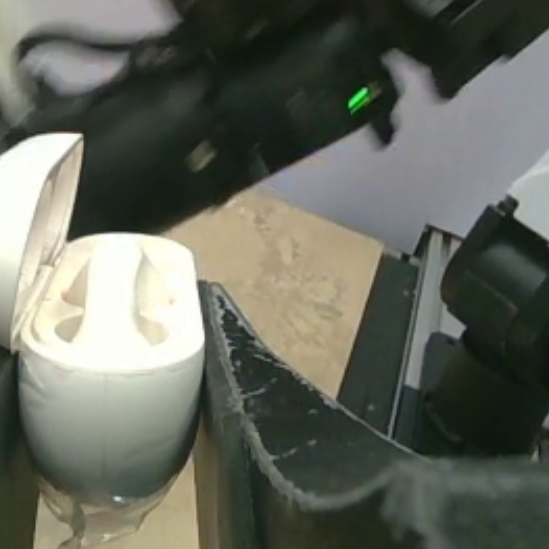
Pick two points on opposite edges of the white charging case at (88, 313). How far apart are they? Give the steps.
Real size ~ 4.9 cm
Edge pixels: (5, 153), (174, 475)
Size in pixels = sqrt((174 - 5)**2 + (475 - 153)**2) = 364 px
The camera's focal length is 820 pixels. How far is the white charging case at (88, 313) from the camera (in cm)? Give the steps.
Distance = focal length * real size / size in pixels = 820 * 4.9 / 364 = 11.0 cm
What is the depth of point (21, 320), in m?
0.103
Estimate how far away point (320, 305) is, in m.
0.617
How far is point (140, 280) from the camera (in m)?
0.114
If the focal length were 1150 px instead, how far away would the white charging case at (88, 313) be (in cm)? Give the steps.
Distance = focal length * real size / size in pixels = 1150 * 4.9 / 364 = 15.5 cm
